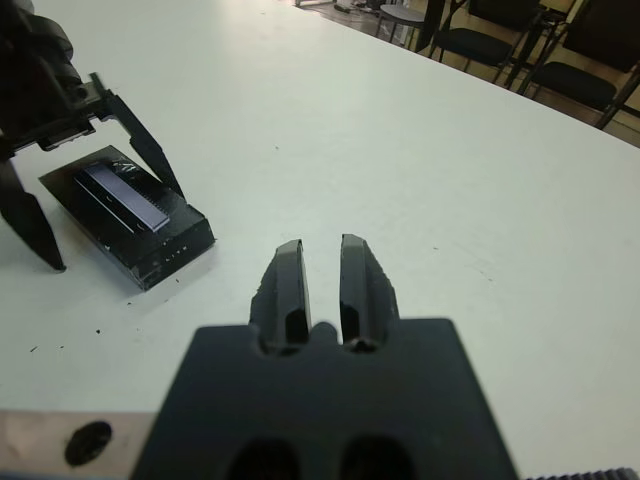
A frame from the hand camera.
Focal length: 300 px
depth at pixel (67, 384) (centimetres):
15
pixel (160, 252) vs pixel (306, 238) closest:
pixel (160, 252)
depth reading for pixel (56, 108) (centimetres):
17
